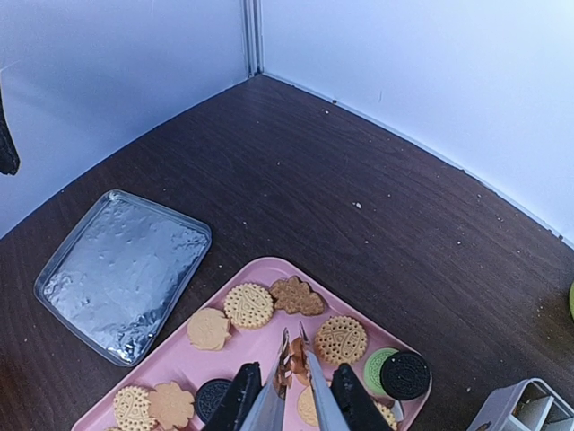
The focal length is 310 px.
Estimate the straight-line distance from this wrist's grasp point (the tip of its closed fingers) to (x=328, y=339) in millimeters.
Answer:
180

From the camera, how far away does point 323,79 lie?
556mm

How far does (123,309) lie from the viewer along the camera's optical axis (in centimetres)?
28.0

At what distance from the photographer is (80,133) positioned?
413mm

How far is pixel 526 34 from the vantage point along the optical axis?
26.0 centimetres

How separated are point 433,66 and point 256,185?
1.047 ft

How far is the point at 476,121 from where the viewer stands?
0.39 metres

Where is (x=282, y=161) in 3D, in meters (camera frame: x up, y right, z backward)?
(0.074, -0.012, -0.428)

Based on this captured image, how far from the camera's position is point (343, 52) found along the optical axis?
19.05 inches

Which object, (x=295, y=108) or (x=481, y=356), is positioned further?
(x=295, y=108)

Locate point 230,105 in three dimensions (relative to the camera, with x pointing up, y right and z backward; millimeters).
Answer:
(196, -110, -524)

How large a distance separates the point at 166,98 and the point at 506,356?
667mm

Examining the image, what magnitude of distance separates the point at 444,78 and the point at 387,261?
291mm

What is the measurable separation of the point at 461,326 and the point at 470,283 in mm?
57

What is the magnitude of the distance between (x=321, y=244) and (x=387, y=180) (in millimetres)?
142

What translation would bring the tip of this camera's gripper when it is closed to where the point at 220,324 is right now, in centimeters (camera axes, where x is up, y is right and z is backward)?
(-4.7, -6.7, -17.0)

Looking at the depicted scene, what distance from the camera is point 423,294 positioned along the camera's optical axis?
0.30 m

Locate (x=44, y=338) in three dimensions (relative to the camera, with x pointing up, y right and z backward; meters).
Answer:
(-0.144, -0.283, -0.248)

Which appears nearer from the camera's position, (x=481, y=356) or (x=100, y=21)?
(x=481, y=356)

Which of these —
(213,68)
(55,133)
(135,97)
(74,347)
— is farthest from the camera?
(213,68)

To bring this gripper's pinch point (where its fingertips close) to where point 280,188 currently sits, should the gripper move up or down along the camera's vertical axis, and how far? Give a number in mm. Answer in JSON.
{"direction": "up", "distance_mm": 87}

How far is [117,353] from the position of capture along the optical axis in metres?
0.25

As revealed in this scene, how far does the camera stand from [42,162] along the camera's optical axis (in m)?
0.37

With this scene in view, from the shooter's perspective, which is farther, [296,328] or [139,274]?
[139,274]

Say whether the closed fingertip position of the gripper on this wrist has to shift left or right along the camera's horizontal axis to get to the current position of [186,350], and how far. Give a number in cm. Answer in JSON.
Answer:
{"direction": "left", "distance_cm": 10.1}

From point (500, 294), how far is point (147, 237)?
428 millimetres

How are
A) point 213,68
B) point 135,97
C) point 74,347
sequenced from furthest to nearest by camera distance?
1. point 213,68
2. point 135,97
3. point 74,347
